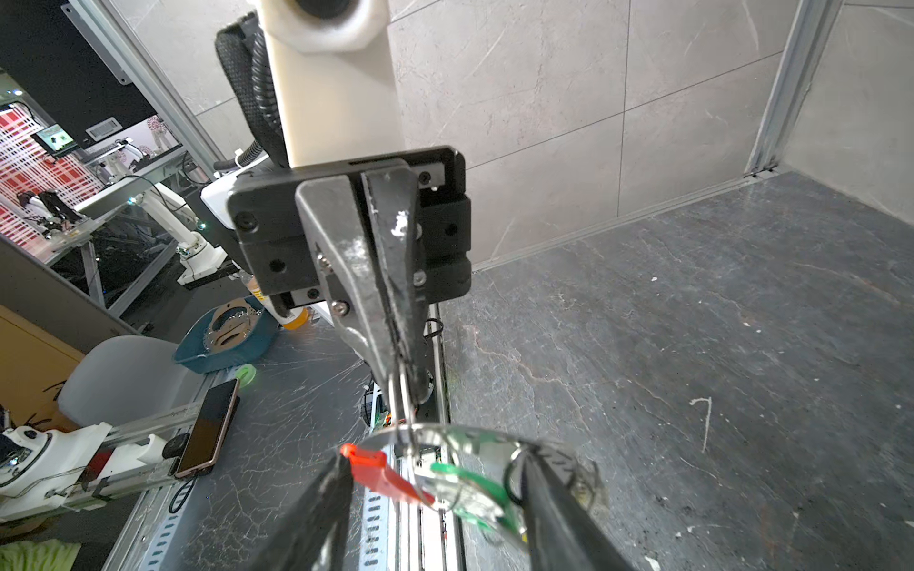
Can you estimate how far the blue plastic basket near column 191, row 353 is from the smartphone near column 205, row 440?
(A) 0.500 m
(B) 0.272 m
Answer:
B
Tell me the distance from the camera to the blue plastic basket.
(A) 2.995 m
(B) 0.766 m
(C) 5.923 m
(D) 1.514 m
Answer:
B
